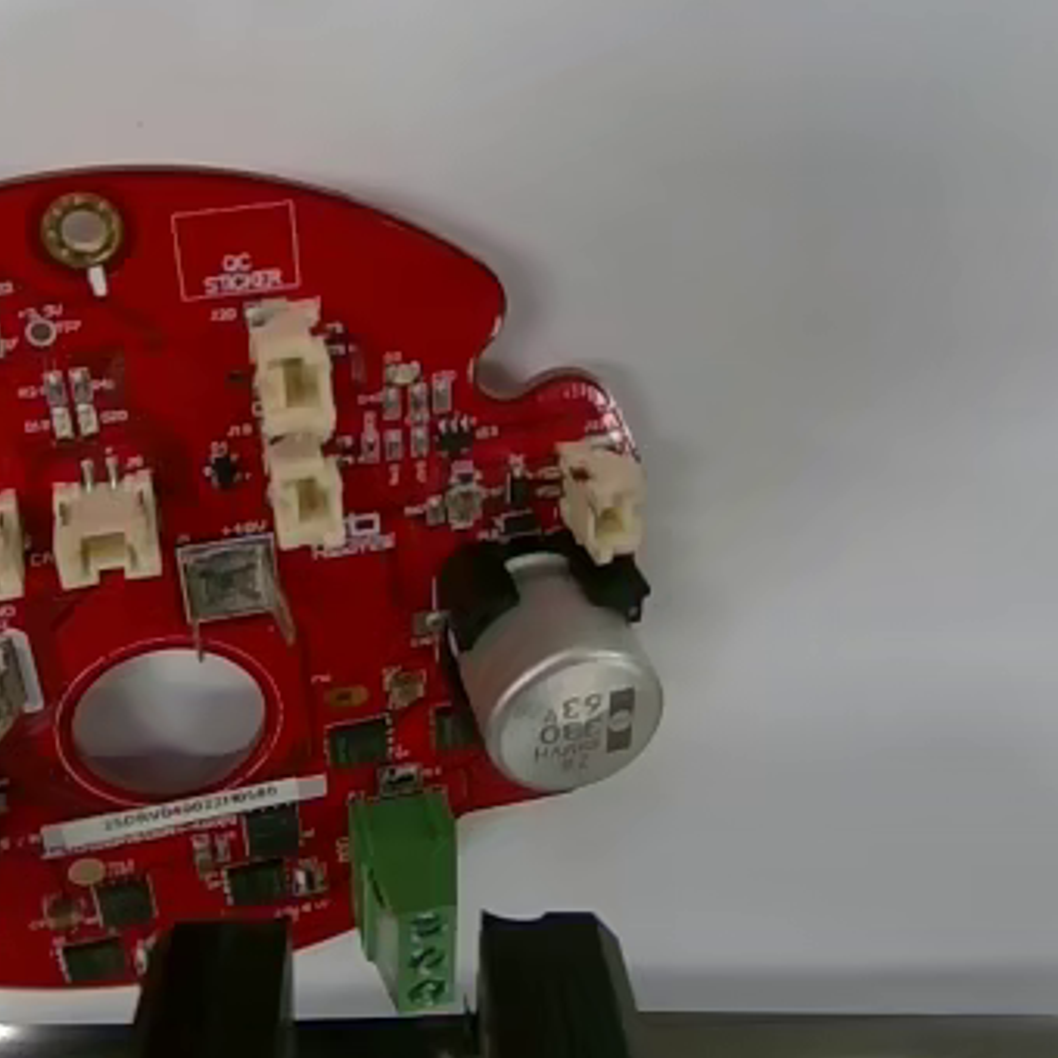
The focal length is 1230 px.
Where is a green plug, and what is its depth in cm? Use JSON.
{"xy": [402, 900], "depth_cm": 11.7}
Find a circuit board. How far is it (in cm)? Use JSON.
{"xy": [178, 437], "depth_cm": 10.2}
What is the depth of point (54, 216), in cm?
9.2
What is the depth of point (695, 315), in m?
0.11
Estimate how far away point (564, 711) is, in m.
0.10
